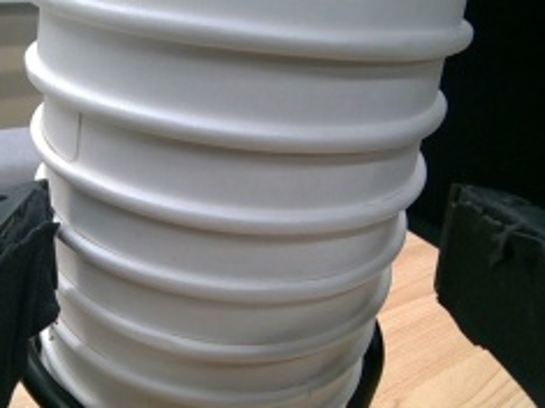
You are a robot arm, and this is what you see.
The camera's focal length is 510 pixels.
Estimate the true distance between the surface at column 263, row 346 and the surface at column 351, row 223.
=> Approximately 0.024 m.
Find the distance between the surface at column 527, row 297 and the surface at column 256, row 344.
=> It comes to 0.043 m.
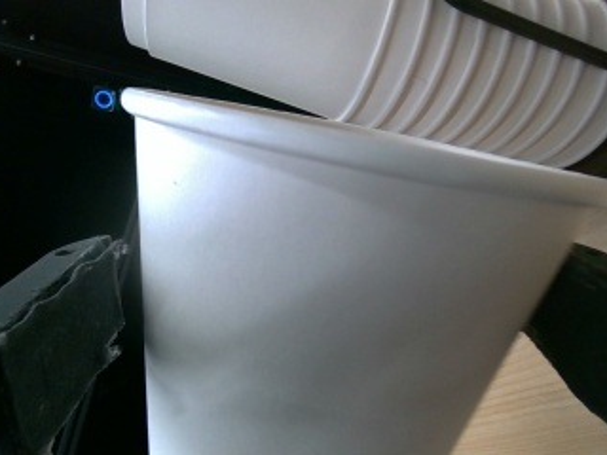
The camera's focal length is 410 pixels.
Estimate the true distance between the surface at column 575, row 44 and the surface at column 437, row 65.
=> Approximately 0.060 m.
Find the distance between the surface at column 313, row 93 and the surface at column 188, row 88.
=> It comes to 1.355 m.
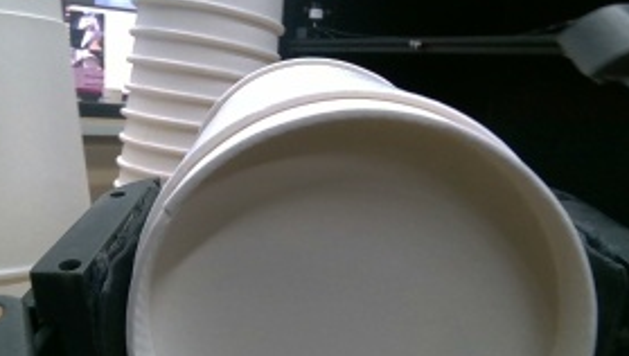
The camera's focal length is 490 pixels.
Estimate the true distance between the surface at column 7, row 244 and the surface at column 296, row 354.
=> Approximately 0.155 m.
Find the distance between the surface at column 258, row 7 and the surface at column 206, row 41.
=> It comes to 0.035 m.
